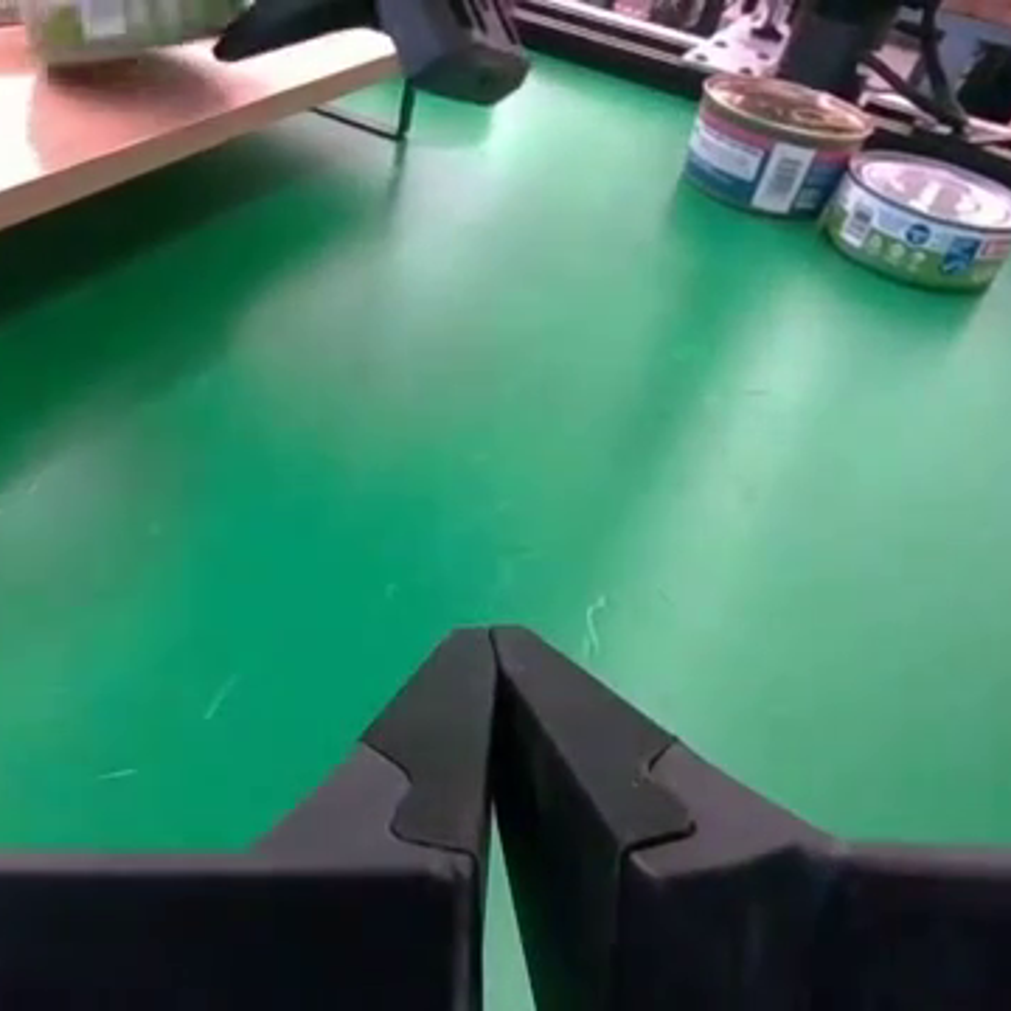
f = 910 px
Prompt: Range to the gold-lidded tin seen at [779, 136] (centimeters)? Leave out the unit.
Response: 43.4

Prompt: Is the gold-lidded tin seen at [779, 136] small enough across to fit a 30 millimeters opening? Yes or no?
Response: no

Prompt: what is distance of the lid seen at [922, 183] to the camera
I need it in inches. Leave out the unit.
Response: 16.9

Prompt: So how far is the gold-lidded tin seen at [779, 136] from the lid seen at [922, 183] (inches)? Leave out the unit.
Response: 2.8

